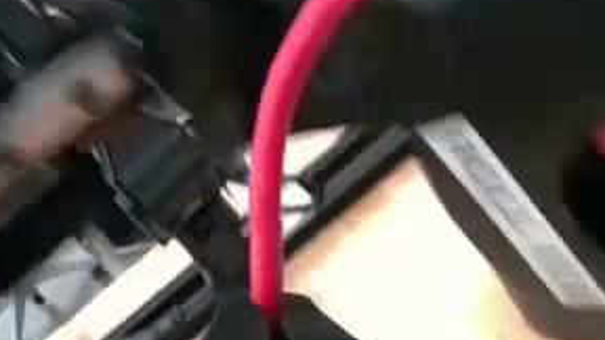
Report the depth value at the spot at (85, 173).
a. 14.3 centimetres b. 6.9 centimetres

a

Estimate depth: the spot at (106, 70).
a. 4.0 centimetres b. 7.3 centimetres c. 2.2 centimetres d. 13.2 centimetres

d

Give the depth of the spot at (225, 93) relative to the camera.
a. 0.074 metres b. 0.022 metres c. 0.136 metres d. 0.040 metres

c

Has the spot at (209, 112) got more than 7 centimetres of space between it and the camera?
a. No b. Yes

b

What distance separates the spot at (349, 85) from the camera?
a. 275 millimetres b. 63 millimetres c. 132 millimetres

c

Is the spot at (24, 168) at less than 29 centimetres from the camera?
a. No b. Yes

b

